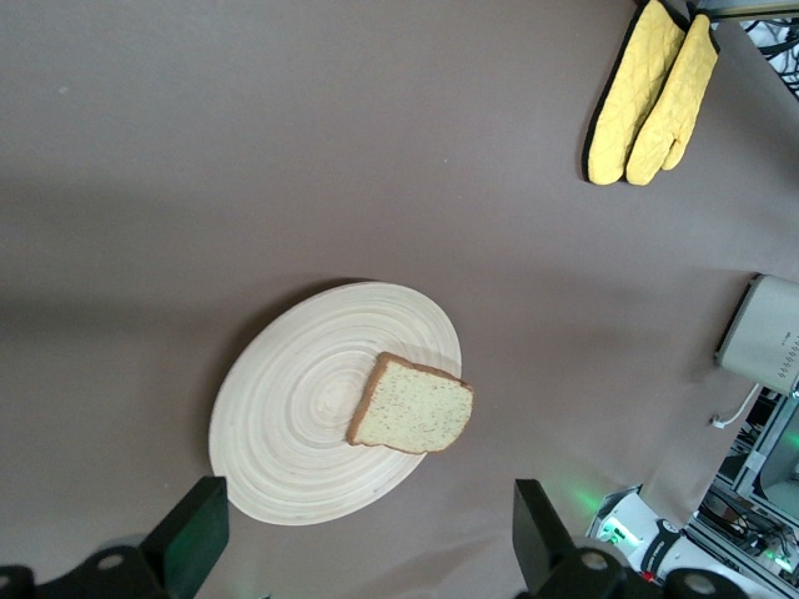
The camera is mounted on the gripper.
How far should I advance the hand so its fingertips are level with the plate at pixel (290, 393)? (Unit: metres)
0.34 metres

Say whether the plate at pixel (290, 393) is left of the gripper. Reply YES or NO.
YES

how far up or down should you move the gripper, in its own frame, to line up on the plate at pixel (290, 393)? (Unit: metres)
Down by 0.06 metres

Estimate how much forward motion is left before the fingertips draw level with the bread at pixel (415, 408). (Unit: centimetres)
41 centimetres

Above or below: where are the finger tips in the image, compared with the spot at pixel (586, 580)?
Above

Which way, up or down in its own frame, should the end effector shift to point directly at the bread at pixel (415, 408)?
Down

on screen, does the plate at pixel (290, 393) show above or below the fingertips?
Above

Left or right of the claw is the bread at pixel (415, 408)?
Right

